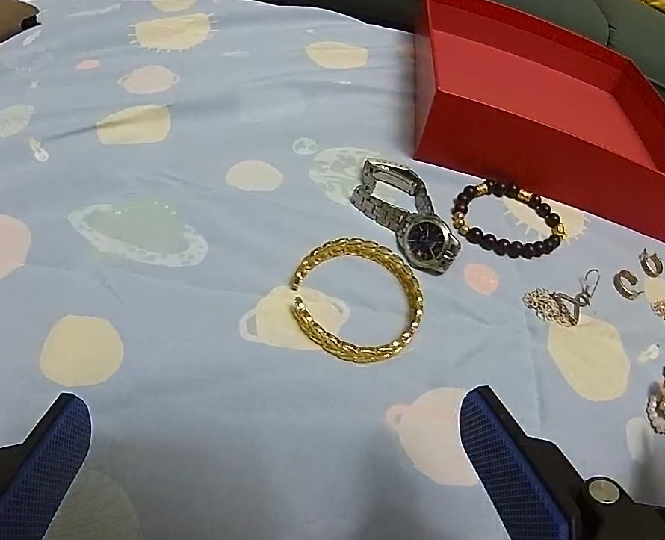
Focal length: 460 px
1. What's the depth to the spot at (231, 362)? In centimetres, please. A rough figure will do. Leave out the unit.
17
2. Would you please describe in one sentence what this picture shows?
Several pieces of jewelry, including a gold bangle, a silver-toned watch and a dark beaded bracelet, lie on a light blue patterned cloth near an open red box, with two gripper fingers at the bottom.
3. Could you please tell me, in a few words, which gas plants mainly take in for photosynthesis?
Carbon dioxide
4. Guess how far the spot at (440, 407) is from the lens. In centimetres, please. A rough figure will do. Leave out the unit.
17
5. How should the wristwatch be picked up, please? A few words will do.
Gently by its band, without scratching the face.
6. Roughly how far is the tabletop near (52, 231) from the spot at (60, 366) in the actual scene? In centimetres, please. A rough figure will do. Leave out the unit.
8
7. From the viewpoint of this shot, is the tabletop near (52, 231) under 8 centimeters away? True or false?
false
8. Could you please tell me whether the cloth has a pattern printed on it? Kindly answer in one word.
Yes
